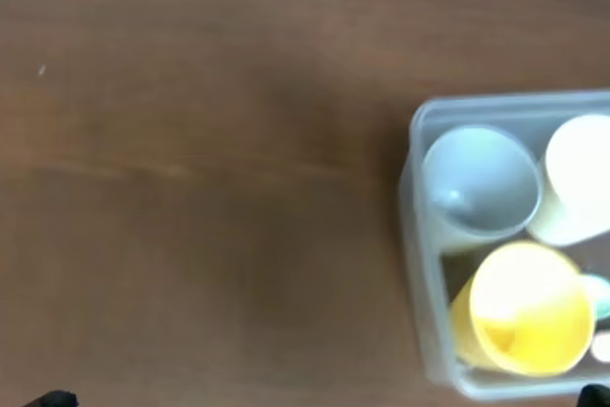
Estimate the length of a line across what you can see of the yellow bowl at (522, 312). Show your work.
True span ≈ 8.1 cm
Edges: (456, 296), (594, 319)
Apparent span = √((594 - 456)² + (319 - 296)²) = 140 px
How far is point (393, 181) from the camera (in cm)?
41.9
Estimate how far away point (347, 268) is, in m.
0.39
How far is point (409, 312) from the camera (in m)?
0.39
